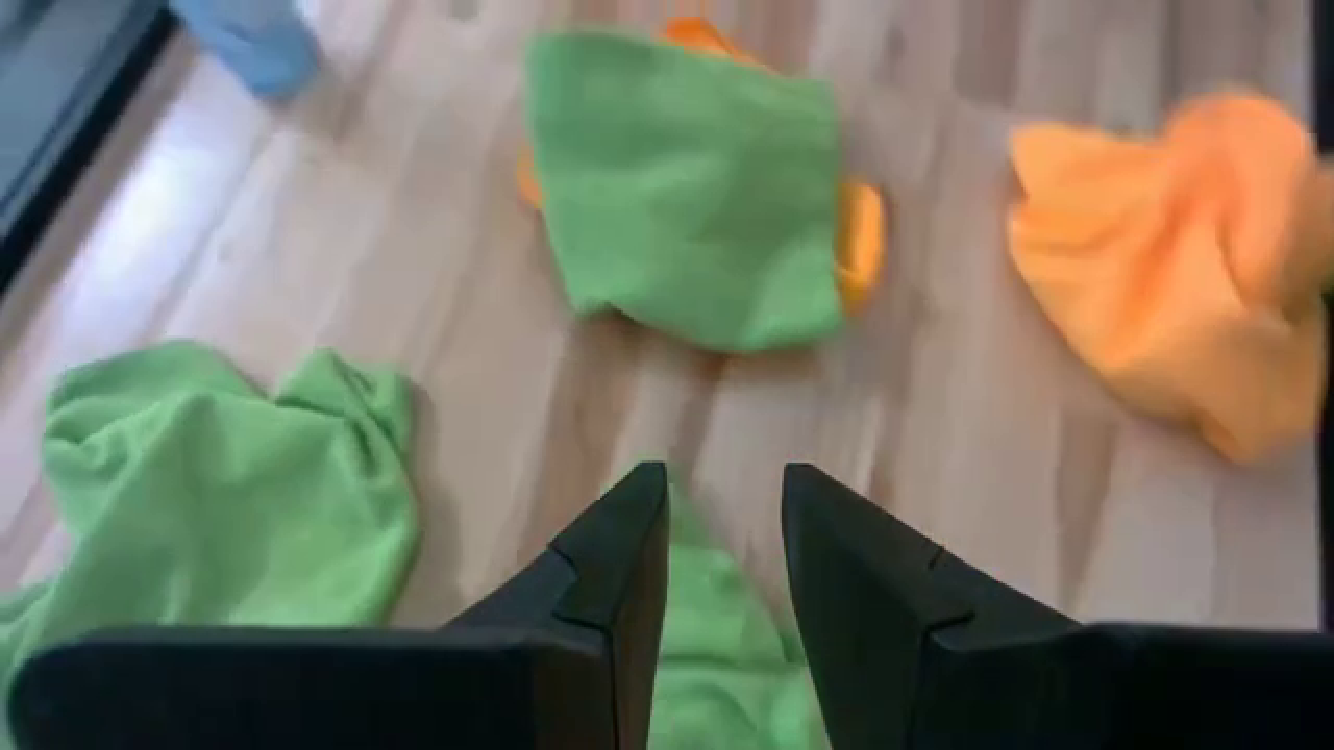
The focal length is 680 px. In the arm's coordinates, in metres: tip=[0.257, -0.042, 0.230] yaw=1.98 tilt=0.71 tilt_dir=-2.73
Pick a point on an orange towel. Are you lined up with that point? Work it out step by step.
Orange towel: at (1174, 226)
Spot straight below the gripper: (698, 587)
Error right in the image ≈ 0.228 m
Error up in the image ≈ 0.158 m
Image right, in the arm's axes = (cos(yaw), sin(yaw)) = (cos(1.98), sin(1.98)) = (-0.398, 0.917)
Image up, in the arm's axes = (-sin(yaw), cos(yaw)) = (-0.917, -0.398)
Move = error right × image right + error up × image up = 0.228 × (-0.398, 0.917) + 0.158 × (-0.917, -0.398) = (-0.236, 0.146) m
New position = tip + move = (0.257, -0.042) + (-0.236, 0.146) = (0.021, 0.104) m
Length of the move = √((-0.236)² + 0.146²) = 0.278 m
Lined up (within 0.02 m)? 0.278 ≥ 0.02, so no
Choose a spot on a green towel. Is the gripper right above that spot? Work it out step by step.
Green towel: at (682, 138)
Spot straight below the gripper: (698, 587)
Error right in the image ≈ -0.004 m
Error up in the image ≈ 0.224 m
Image right, in the arm's axes = (cos(yaw), sin(yaw)) = (cos(1.98), sin(1.98)) = (-0.398, 0.917)
Image up, in the arm's axes = (-sin(yaw), cos(yaw)) = (-0.917, -0.398)
Move = error right × image right + error up × image up = -0.004 × (-0.398, 0.917) + 0.224 × (-0.917, -0.398) = (-0.204, -0.093) m
New position = tip + move = (0.257, -0.042) + (-0.204, -0.093) = (0.053, -0.135) m
Length of the move = √((-0.204)² + (-0.093)²) = 0.224 m
Lined up (within 0.02 m)? 0.224 ≥ 0.02, so no
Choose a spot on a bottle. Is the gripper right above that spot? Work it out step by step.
Bottle: at (253, 32)
Spot straight below the gripper: (698, 587)
Error right in the image ≈ -0.249 m
Error up in the image ≈ 0.303 m
Image right, in the arm's axes = (cos(yaw), sin(yaw)) = (cos(1.98), sin(1.98)) = (-0.398, 0.917)
Image up, in the arm's axes = (-sin(yaw), cos(yaw)) = (-0.917, -0.398)
Move = error right × image right + error up × image up = -0.249 × (-0.398, 0.917) + 0.303 × (-0.917, -0.398) = (-0.179, -0.349) m
New position = tip + move = (0.257, -0.042) + (-0.179, -0.349) = (0.078, -0.391) m
Length of the move = √((-0.179)² + (-0.349)²) = 0.392 m
Lined up (within 0.02 m)? 0.392 ≥ 0.02, so no
